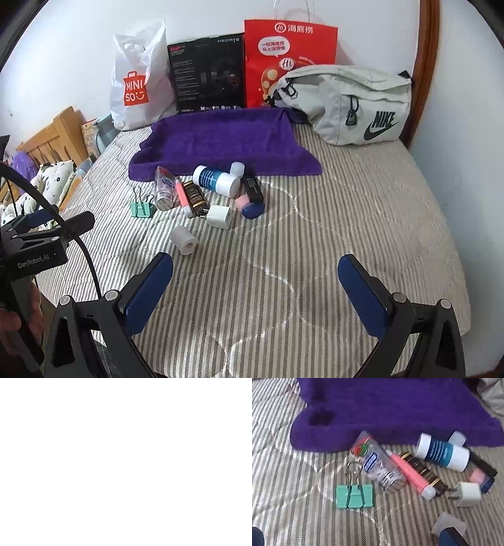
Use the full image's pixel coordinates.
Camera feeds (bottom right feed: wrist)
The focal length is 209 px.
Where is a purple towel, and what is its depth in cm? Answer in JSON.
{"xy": [389, 403], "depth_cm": 36.6}
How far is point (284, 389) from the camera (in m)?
0.394
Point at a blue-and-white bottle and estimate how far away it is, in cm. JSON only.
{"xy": [442, 452], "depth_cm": 26.2}
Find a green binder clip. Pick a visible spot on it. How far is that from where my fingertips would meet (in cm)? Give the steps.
Where the fingertips would meet: at (351, 523), depth ≈ 13.1 cm
Green binder clip: at (354, 495), depth ≈ 23.9 cm
Ahead = object depth − fingertip depth = 23.9 − 13.1 = 10.8 cm
Right of the fingertips ≈ 0.3 cm
Down from the fingertips ≈ -0.3 cm
Distance = √(ahead² + right² + down²) = √(10.8² + 0.3² + (-0.3)²) = 10.8 cm
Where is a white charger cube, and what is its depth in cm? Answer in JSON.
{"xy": [467, 494], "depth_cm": 22.7}
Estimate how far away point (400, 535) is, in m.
0.219
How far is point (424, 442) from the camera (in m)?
0.267
